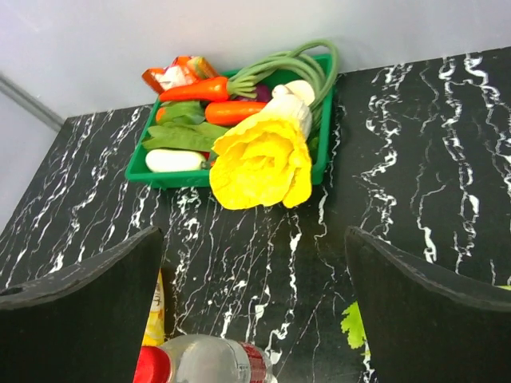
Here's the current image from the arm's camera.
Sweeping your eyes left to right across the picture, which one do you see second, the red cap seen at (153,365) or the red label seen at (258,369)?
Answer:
the red label
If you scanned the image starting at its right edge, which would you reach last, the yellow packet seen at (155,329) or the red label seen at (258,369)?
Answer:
the yellow packet
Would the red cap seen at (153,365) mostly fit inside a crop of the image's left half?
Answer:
yes
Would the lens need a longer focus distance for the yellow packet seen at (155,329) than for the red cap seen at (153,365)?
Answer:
yes
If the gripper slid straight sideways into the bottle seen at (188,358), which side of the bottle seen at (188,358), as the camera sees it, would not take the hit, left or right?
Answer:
left
